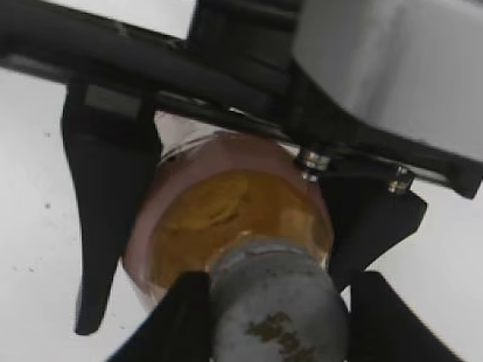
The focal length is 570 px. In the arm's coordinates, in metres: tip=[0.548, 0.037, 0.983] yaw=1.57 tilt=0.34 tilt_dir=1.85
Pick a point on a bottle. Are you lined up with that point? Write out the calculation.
Bottle: at (231, 211)
Spot straight below the gripper: (282, 316)
Gap right in the image ≈ -0.003 m
Gap up in the image ≈ 0.012 m
Image right, in the arm's axes = (cos(yaw), sin(yaw)) = (cos(1.57), sin(1.57)) = (0.001, 1.000)
Image up, in the arm's axes = (-sin(yaw), cos(yaw)) = (-1.000, 0.001)
Move = gap right × image right + gap up × image up = -0.003 × (0.001, 1.000) + 0.012 × (-1.000, 0.001) = (-0.012, -0.003) m
New position = tip + move = (0.548, 0.037) + (-0.012, -0.003) = (0.536, 0.034) m
Distance to move = √((-0.012)² + (-0.003)²) = 0.012 m
Lined up (within 0.02 m)? 0.012 < 0.02, so yes
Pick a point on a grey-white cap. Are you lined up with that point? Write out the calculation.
Grey-white cap: at (280, 311)
Spot straight below the gripper: (282, 316)
Gap right in the image ≈ -0.005 m
Gap up in the image ≈ 0.008 m
Image right, in the arm's axes = (cos(yaw), sin(yaw)) = (cos(1.57), sin(1.57)) = (0.001, 1.000)
Image up, in the arm's axes = (-sin(yaw), cos(yaw)) = (-1.000, 0.001)
Move = gap right × image right + gap up × image up = -0.005 × (0.001, 1.000) + 0.008 × (-1.000, 0.001) = (-0.008, -0.005) m
New position = tip + move = (0.548, 0.037) + (-0.008, -0.005) = (0.540, 0.032) m
Distance to move = √((-0.008)² + (-0.005)²) = 0.009 m
Lined up (within 0.02 m)? 0.009 < 0.02, so yes
